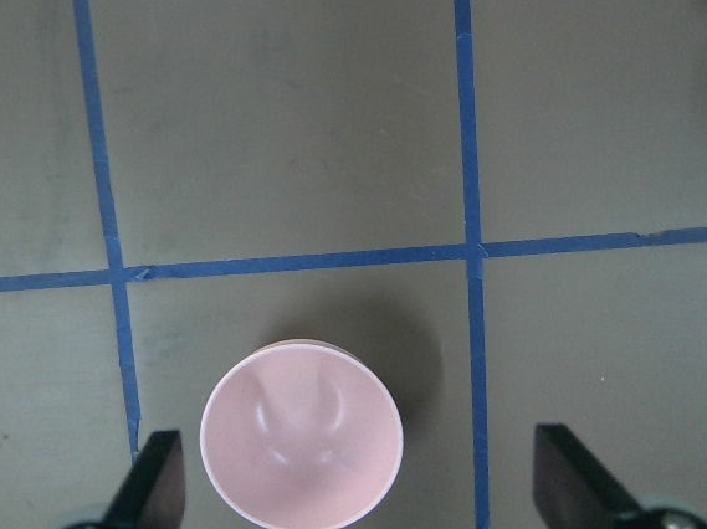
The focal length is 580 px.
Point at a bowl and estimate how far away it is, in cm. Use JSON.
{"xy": [301, 441], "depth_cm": 39.0}
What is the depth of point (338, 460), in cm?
38.1
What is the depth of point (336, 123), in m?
0.366
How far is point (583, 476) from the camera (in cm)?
11.9
